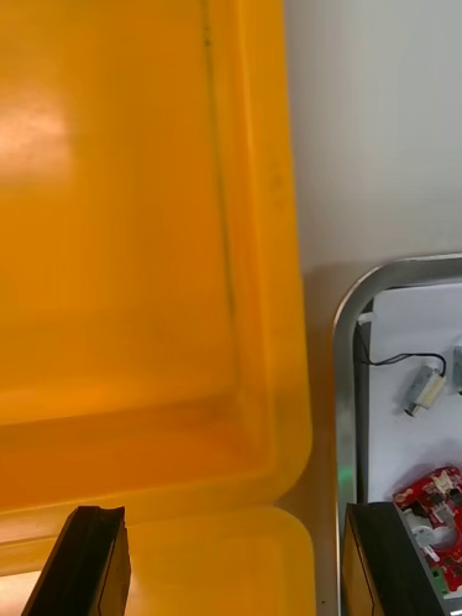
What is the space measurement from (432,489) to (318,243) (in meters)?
0.155

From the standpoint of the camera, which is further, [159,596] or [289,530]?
[159,596]

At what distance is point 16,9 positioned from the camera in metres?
0.205

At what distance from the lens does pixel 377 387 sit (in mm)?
267

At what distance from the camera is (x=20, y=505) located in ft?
0.640

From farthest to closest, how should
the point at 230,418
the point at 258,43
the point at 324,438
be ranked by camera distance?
the point at 324,438 > the point at 230,418 > the point at 258,43

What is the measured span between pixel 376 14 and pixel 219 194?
0.113 meters

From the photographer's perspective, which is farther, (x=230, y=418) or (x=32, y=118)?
(x=230, y=418)

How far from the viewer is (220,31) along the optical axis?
21.2 cm

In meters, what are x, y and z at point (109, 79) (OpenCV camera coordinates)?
(-0.055, -0.103, 0.215)

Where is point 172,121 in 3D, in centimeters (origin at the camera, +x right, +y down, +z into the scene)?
(-2.7, -8.6, 22.3)

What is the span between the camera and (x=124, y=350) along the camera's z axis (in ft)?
0.813

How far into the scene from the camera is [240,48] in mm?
159

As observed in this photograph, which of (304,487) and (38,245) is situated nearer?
(38,245)

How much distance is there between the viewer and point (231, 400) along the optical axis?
0.843ft

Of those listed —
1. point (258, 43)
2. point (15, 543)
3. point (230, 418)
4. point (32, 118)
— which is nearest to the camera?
point (258, 43)

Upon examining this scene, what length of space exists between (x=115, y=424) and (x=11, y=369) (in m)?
0.058

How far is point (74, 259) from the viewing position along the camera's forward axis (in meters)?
0.234

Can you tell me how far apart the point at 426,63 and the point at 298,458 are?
19.5cm

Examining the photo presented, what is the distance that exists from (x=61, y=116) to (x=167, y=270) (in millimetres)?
85

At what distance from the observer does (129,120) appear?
221mm

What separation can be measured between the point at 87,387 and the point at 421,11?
247 mm

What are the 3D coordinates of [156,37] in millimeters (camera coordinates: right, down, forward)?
(-34, -121, 213)
